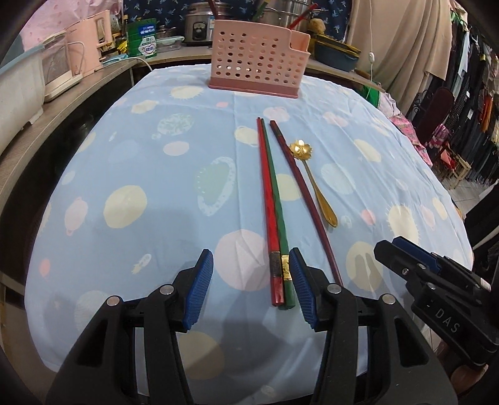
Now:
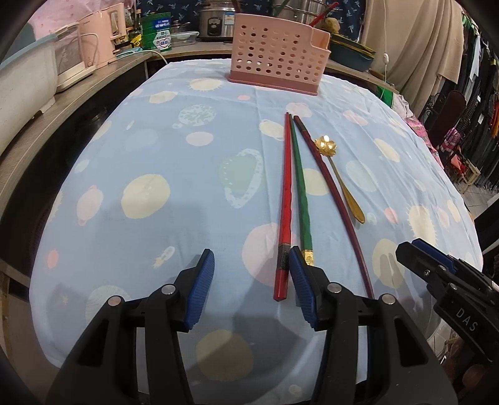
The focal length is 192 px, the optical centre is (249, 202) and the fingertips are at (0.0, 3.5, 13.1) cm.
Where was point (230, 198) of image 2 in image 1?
[203, 206]
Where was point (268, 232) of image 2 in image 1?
[237, 239]
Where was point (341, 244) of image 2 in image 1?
[313, 248]
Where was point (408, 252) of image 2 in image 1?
[387, 251]
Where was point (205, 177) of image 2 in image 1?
[180, 187]
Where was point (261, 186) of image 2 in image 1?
[232, 193]
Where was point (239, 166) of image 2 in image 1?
[212, 174]
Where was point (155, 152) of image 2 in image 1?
[134, 163]
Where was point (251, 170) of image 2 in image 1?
[224, 178]
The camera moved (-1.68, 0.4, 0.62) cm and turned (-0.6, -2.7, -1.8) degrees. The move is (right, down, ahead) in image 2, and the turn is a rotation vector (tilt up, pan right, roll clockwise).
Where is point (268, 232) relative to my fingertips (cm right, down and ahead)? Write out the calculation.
In image 1: (237, 239)
Lens distortion: small
With the camera's turn undone = (237, 239) rotated by (0.6, 2.7, 1.8) degrees = (245, 237)
Disparity in x = 245 - 268 = -23 px
Pixels from centre = 245 - 249 = -4 px
Depth = (focal length * move right - pixels from centre * move ahead) / disparity = (192 * (-1.68) - (-4) * 0.62) / (-23) = (-322.56 - (-2.48)) / (-23) = -320.08 / (-23) = 13.9 cm
Right of the camera = (x - centre x) * depth / focal length = (268 - 249) * 13.9 / 192 = 1.4 cm
Down from the camera = (y - centre y) * depth / focal length = (232 - 202) * 13.9 / 192 = 2.2 cm
Offset = (right, down, depth) - fingertips = (1.4, 2.2, 13.9) - (0.0, 3.5, 13.1) = (1.4, -1.3, 0.8) cm
If I closed now, would that point be between the fingertips? maybe
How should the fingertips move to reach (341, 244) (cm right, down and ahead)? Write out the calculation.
In image 1: (313, 248)
Lens distortion: too large to triangulate
Depth: about 14.0 cm
Right of the camera: about 7.4 cm
Down from the camera: about 3.4 cm
Offset = (right, down, depth) - fingertips = (7.4, 3.4, 14.0) - (0.0, 3.5, 13.1) = (7.4, -0.1, 0.9) cm
If I closed now, would that point be between the fingertips? no
